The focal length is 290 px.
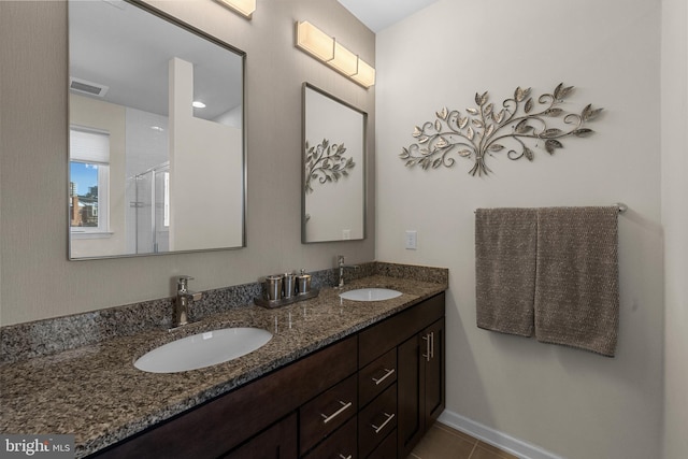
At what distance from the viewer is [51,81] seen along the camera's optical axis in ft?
2.84

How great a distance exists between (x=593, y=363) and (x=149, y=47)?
230cm

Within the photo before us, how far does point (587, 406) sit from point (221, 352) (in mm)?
1684

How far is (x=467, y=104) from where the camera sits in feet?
5.65

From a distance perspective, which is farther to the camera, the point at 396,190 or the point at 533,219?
the point at 396,190

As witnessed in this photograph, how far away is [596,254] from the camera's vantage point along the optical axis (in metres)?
1.30

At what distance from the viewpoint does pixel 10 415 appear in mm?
561

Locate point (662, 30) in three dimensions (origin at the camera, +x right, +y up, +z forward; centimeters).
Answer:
(130, 81, 120)

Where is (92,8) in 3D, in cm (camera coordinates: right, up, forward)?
(-80, 71, 93)

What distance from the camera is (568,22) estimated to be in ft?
4.66

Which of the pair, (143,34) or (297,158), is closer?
(143,34)

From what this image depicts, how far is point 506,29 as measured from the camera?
1.60m

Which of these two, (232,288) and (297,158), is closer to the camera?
(232,288)

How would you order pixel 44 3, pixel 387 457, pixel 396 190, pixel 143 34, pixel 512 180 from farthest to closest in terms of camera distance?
1. pixel 396 190
2. pixel 512 180
3. pixel 387 457
4. pixel 143 34
5. pixel 44 3

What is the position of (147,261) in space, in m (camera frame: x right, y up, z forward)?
(-0.71, -0.12, 1.05)

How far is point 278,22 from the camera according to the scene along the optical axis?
1487 mm

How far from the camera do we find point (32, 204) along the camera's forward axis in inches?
32.6

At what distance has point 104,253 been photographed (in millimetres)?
955

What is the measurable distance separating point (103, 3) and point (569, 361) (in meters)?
2.39

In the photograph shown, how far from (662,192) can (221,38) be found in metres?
1.95

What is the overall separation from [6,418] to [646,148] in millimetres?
2165

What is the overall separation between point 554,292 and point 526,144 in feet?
2.49

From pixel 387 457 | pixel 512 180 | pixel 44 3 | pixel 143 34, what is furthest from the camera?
pixel 512 180
